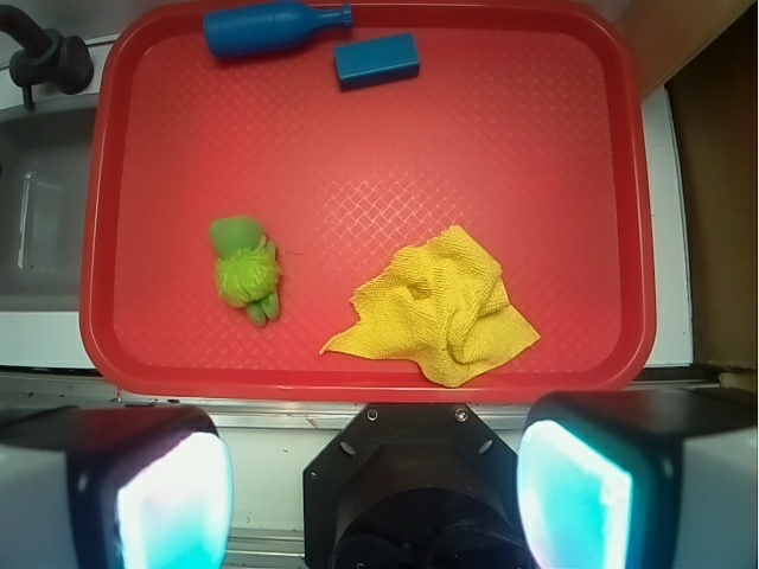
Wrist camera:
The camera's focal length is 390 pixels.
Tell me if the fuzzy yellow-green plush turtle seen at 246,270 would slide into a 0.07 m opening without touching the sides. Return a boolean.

true

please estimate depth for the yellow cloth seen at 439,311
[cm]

roughly 25.4 cm

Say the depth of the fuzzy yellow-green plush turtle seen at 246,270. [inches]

roughly 10.5 in

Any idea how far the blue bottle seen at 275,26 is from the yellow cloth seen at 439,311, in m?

roughly 0.249 m

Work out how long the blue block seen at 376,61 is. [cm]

roughly 6.4 cm

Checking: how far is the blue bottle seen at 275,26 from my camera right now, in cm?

roughly 29.0 cm

